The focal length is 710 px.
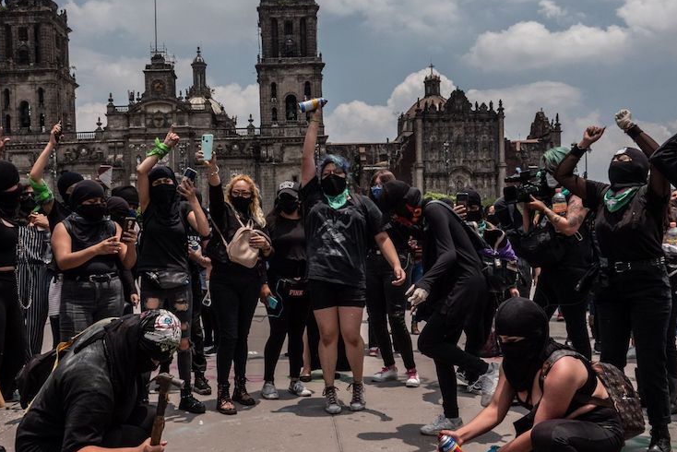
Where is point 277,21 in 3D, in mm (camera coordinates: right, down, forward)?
(-5934, -19618, 68466)

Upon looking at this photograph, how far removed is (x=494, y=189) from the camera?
7126cm

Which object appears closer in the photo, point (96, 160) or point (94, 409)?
point (94, 409)

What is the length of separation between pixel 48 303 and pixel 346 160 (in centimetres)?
341

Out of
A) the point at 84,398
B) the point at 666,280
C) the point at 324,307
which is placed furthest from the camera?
the point at 324,307

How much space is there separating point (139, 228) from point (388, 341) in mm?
2613

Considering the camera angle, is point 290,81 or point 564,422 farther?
point 290,81

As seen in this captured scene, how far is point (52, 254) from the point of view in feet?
18.1

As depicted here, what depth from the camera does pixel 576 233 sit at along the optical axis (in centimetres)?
599

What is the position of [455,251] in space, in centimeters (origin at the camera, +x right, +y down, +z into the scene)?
(83, 18, 511)

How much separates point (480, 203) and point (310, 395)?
3.03m

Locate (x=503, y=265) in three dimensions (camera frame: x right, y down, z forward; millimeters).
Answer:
(1528, 368, 6664)

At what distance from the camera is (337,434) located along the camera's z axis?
5000 millimetres

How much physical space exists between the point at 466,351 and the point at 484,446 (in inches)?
26.6

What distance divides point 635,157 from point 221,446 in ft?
11.1

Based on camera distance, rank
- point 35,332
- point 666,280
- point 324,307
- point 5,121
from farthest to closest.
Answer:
point 5,121
point 35,332
point 324,307
point 666,280

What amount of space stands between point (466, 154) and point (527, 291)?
2420 inches

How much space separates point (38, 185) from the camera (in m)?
5.81

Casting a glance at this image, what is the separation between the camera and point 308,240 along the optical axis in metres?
5.68

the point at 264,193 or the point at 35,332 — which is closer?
the point at 35,332

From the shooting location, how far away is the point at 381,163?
76.3 meters

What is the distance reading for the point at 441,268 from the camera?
199 inches

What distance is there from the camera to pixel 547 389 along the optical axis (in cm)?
344
